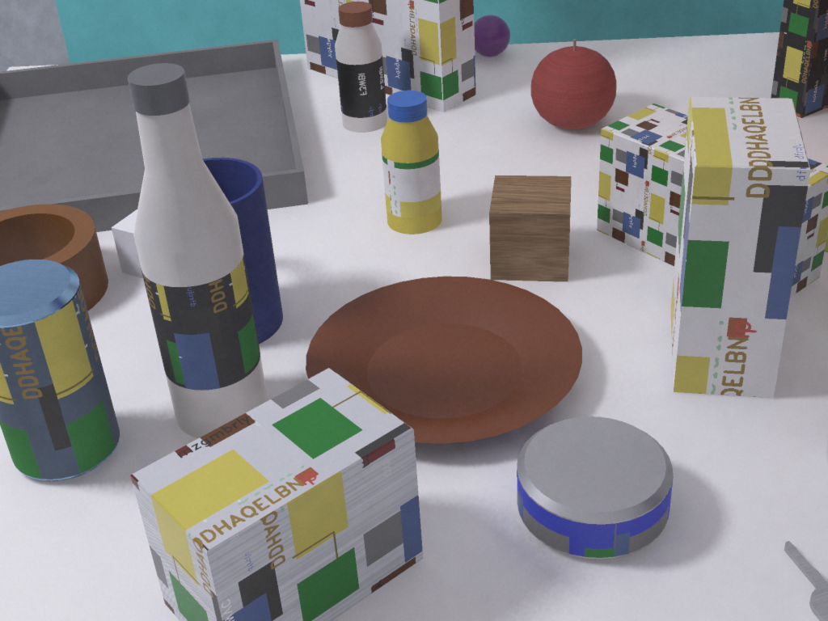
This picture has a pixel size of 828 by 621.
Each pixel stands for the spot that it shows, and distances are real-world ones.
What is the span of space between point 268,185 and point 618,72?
0.410 m

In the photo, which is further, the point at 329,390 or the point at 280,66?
the point at 280,66

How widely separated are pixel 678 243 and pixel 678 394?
3.99 inches

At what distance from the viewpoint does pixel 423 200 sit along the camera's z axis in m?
0.882

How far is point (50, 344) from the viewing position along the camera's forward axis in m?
0.628

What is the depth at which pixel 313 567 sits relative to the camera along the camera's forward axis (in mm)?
553

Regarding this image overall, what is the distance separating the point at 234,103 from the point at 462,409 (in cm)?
53.3

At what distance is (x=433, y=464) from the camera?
676mm

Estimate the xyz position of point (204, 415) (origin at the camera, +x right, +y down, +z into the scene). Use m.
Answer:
(-0.129, 0.065, 0.694)

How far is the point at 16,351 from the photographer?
0.622 meters

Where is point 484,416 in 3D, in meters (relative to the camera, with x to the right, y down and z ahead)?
(0.044, 0.066, 0.696)

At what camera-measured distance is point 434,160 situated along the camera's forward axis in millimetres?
872

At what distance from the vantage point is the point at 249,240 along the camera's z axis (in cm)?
74.3

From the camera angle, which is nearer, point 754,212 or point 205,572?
point 205,572

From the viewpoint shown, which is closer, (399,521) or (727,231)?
(399,521)

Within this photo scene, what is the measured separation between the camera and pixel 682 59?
1.155 meters

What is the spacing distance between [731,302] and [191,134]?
12.96 inches
